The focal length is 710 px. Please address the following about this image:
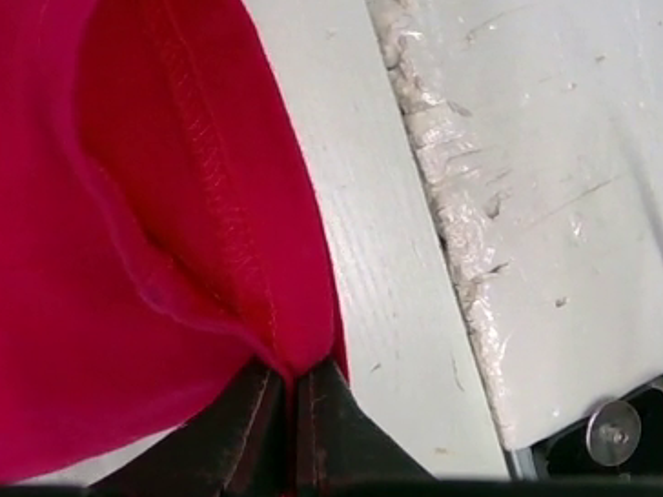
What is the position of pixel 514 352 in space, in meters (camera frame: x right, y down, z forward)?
(0.077, 0.044, 0.299)

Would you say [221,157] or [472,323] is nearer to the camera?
[221,157]

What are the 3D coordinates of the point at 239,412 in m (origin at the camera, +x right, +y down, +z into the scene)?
(-0.014, 0.025, 0.107)

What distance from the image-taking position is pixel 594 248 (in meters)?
0.310

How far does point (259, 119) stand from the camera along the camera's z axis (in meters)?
0.151

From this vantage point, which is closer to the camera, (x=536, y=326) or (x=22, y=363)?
(x=22, y=363)

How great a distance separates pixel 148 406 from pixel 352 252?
4.22 inches

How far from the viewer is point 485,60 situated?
0.936 ft

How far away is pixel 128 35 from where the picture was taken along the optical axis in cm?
15.2

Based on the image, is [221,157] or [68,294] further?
[68,294]

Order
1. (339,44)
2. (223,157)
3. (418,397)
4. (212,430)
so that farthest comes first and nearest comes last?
(418,397)
(339,44)
(223,157)
(212,430)

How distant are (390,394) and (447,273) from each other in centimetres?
5.3

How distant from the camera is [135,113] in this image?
0.509 feet

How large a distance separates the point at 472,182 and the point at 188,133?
6.36 inches

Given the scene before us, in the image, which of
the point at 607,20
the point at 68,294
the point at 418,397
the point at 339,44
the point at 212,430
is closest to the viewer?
the point at 212,430

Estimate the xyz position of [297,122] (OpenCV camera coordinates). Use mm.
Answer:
(-12, -45, 260)

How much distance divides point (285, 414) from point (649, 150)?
258 millimetres

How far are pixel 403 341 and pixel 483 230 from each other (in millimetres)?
56

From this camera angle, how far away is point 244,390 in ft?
0.383

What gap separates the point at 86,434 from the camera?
19.5 cm

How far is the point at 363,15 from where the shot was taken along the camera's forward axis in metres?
0.267

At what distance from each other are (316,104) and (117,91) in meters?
0.116

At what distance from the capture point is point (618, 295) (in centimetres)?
31.6
